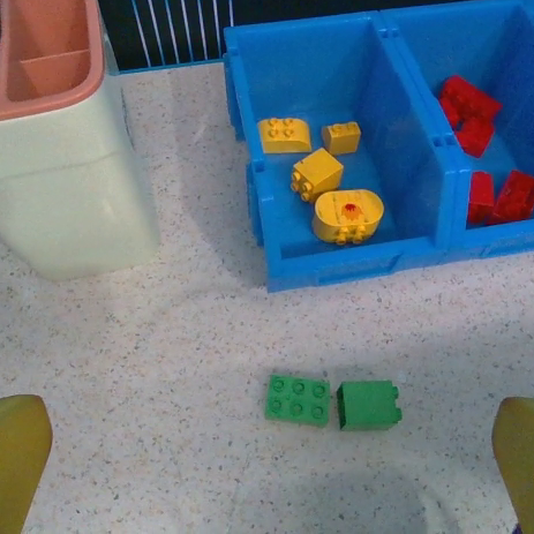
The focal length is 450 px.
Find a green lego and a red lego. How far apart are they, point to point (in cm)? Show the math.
Green lego: pixel (298, 400), depth ≈ 34.8 cm
Red lego: pixel (518, 198), depth ≈ 43.0 cm
Gap in the image plane ≈ 27.6 cm
Depth gap = 43.0 - 34.8 = 8.2 cm
Distance = sqrt(gap in the image plane^2 + depth gap^2) = sqrt(27.6^2 + 8.2^2) = 28.8 cm
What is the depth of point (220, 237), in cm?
44.1
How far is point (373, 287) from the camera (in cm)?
41.5
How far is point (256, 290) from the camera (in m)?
0.41
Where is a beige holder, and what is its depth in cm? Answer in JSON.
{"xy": [21, 129], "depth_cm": 25.4}
